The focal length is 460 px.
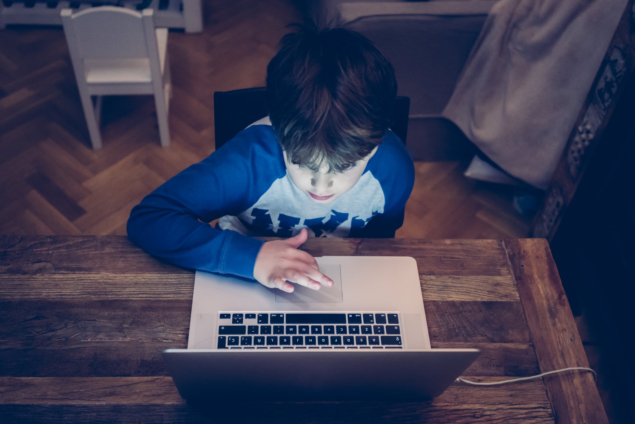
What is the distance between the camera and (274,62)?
0.77 metres

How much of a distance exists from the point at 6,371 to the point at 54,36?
6.91ft

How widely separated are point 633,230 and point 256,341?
1.27 meters

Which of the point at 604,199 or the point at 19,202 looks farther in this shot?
the point at 19,202

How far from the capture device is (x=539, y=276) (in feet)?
2.80

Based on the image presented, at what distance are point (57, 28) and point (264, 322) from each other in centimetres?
228

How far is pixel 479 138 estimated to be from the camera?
1.69 metres

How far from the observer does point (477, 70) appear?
5.26 feet

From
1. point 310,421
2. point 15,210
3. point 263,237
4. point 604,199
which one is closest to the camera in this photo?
point 310,421

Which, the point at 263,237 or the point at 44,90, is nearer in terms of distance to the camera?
the point at 263,237

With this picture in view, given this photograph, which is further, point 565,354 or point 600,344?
point 600,344

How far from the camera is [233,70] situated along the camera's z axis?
2.23 meters

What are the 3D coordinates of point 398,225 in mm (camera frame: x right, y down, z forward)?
(188, 30, 1071)

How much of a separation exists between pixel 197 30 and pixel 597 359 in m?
2.28

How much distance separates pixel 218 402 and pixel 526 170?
4.55ft

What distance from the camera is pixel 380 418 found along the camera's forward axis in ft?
2.27

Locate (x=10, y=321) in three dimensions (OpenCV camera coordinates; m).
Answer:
(-0.49, 0.18, 0.74)

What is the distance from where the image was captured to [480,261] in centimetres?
86

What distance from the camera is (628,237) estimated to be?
1440 millimetres

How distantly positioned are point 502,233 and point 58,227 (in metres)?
1.65

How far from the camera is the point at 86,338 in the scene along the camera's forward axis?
73 cm

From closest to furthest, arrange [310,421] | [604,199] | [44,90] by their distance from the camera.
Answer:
[310,421] → [604,199] → [44,90]

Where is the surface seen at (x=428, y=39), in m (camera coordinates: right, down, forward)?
(0.36, -0.56, 1.51)
